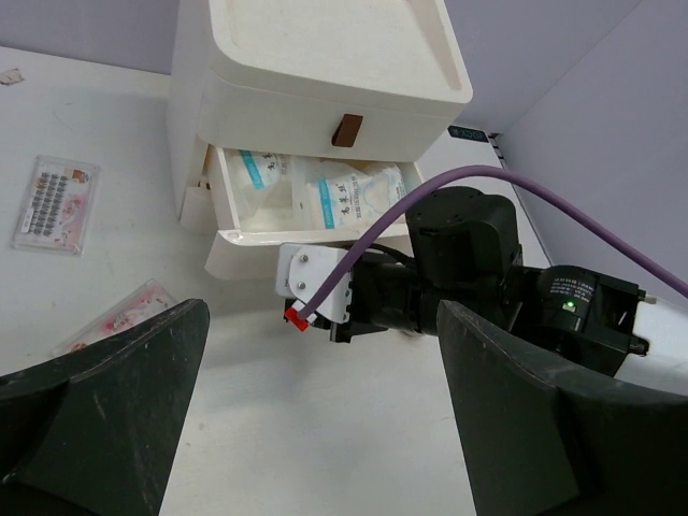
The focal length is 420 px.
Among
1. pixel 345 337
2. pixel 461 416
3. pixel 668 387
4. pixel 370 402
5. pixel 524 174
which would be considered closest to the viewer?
pixel 461 416

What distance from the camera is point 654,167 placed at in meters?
0.682

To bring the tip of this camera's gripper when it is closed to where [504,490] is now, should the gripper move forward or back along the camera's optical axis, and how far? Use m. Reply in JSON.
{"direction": "back", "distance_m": 0.059}

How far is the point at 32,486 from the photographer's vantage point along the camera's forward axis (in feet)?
0.224

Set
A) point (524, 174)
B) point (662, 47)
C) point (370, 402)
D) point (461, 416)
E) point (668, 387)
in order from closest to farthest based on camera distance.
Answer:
1. point (461, 416)
2. point (668, 387)
3. point (370, 402)
4. point (662, 47)
5. point (524, 174)

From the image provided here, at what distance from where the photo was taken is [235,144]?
1.285 ft

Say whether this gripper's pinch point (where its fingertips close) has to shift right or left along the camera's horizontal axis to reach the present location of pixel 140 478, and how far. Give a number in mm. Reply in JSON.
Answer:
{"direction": "left", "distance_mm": 42}

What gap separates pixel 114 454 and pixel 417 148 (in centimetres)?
43.0

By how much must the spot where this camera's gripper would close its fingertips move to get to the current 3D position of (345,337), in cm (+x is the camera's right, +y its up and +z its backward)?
(1.3, -4.6, -20.6)

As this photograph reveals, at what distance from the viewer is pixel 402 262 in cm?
36.5

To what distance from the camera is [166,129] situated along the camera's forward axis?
1.856 ft

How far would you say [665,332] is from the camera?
25.6cm

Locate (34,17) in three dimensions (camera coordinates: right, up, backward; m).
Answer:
(-0.362, 0.294, -0.503)

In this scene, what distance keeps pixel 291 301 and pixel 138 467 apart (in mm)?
217

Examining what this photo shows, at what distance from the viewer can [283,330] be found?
50.4 centimetres

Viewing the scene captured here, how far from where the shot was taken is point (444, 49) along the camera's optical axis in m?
0.438

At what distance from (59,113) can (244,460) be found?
465mm

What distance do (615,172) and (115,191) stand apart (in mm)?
792

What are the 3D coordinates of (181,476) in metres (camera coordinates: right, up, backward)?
(-0.146, -0.202, -0.393)

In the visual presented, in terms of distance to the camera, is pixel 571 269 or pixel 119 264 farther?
pixel 119 264

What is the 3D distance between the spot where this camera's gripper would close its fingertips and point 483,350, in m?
0.062

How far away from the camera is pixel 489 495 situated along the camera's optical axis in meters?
0.100

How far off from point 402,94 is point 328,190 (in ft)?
0.389

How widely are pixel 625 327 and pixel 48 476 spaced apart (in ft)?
0.992

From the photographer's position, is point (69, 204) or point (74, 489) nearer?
point (74, 489)

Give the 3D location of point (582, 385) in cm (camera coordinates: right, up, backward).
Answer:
(4.3, -2.2, -7.3)

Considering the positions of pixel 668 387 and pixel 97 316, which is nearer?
pixel 668 387
